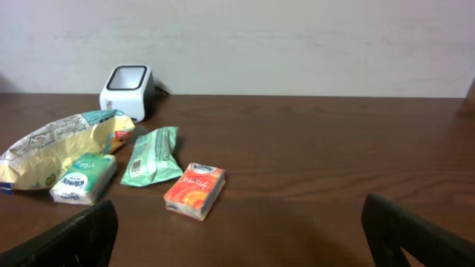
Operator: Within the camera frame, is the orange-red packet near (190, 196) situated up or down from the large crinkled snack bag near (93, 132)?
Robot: down
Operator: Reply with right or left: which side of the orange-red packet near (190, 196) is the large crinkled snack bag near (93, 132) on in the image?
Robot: left
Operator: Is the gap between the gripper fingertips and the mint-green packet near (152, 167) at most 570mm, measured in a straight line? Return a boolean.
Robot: True
